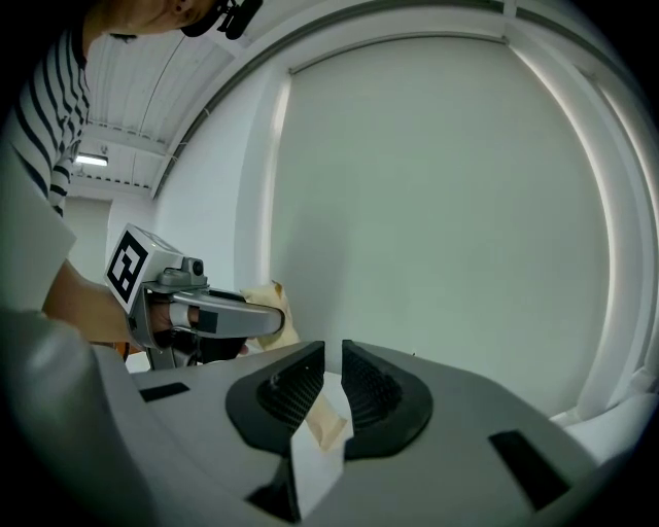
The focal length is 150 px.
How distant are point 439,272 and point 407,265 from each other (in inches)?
3.67

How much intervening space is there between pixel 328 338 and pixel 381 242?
370 mm

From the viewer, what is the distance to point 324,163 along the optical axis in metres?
0.548

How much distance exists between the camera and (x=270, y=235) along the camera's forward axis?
0.654 m

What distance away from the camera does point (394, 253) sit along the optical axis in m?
0.438

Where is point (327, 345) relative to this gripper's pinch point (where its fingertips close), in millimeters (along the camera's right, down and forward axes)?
(0, 241, 414)

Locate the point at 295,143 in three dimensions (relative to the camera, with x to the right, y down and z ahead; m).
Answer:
(-0.165, -0.569, 0.623)

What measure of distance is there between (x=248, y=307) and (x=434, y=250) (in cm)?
45.6

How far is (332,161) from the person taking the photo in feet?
1.757

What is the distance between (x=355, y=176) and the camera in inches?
19.45

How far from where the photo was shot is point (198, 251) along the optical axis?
691mm

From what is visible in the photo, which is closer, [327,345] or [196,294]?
[196,294]

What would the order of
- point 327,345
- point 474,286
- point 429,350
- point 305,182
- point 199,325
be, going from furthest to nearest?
point 305,182 > point 327,345 > point 429,350 > point 474,286 > point 199,325

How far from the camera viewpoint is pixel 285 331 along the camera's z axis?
15.0cm

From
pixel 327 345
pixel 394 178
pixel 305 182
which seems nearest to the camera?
pixel 394 178

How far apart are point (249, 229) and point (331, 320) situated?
47.5cm

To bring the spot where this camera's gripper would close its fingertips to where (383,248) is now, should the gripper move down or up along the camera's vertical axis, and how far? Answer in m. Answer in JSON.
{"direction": "up", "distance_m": 0.097}

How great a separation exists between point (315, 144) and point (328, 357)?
857 millimetres

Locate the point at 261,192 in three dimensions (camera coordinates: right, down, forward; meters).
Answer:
(-0.306, -0.313, 0.626)

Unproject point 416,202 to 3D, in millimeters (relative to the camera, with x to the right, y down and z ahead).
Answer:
(258, -182, 412)

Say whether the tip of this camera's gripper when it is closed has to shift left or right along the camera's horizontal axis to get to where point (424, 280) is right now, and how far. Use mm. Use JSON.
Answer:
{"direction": "right", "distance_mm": 275}

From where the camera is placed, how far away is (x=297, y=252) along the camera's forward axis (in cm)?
58.7

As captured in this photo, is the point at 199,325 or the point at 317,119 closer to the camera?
the point at 199,325

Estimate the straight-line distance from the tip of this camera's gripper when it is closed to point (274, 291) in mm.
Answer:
75

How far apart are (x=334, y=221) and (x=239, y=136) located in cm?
66.0

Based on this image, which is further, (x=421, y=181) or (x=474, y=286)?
(x=421, y=181)

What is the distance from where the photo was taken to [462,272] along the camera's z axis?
0.355 meters
